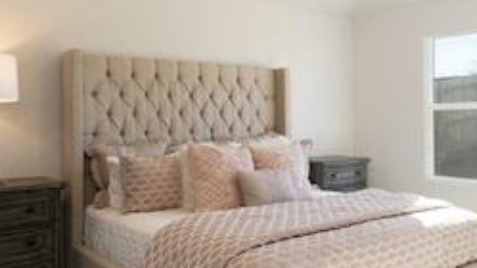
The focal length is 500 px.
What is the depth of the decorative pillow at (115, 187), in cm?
336.3
